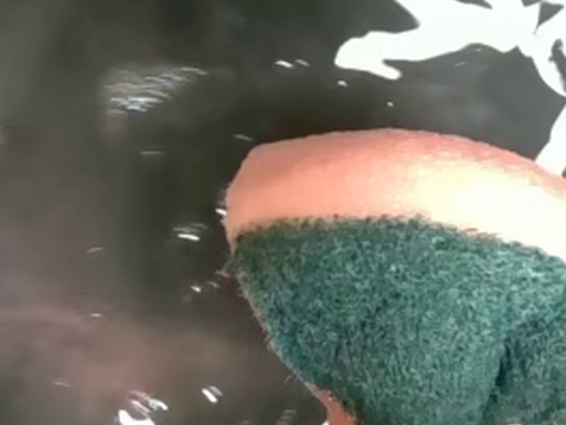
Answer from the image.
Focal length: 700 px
[INFO] sponge in view: Yes
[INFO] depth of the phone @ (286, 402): Not found
